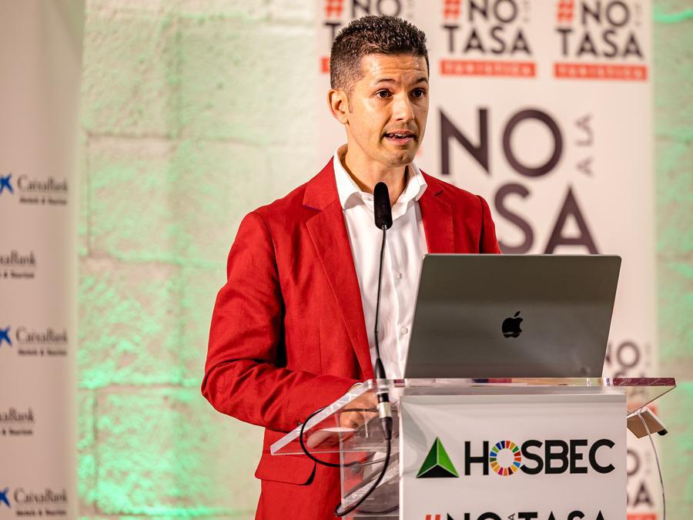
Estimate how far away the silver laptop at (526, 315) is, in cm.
613.7
